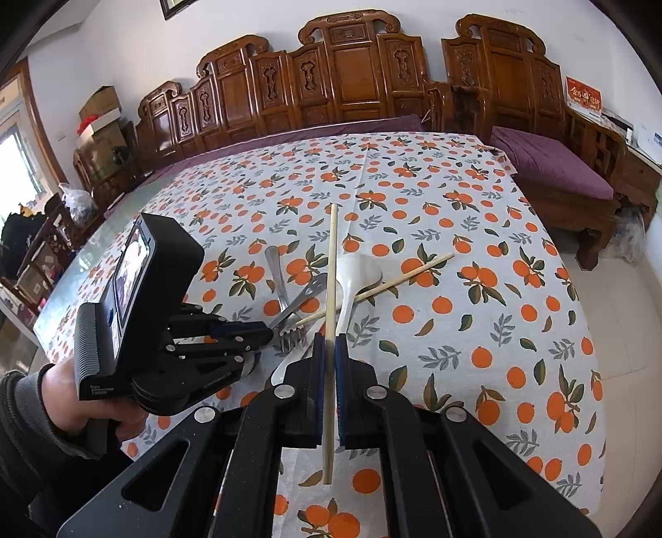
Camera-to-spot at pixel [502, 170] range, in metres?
0.393 m
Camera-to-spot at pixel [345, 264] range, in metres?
0.269 m
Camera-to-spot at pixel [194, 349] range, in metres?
0.159 m
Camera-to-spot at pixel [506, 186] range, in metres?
0.357 m
